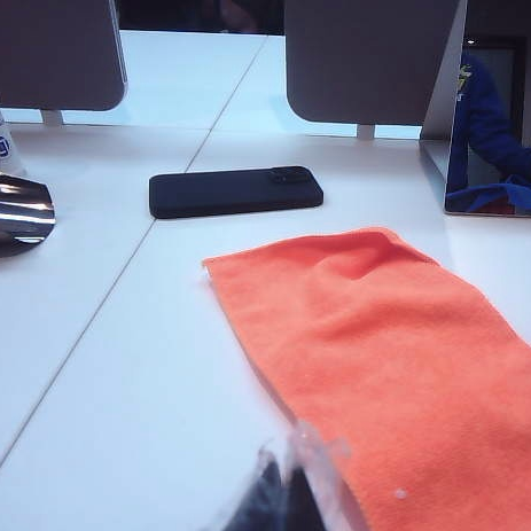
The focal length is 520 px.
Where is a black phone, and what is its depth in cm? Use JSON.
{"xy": [235, 192], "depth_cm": 50.0}
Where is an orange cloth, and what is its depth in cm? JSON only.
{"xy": [482, 450], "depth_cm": 24.8}
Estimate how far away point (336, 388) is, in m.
0.285
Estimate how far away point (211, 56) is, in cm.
105.1
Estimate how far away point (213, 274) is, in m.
0.379
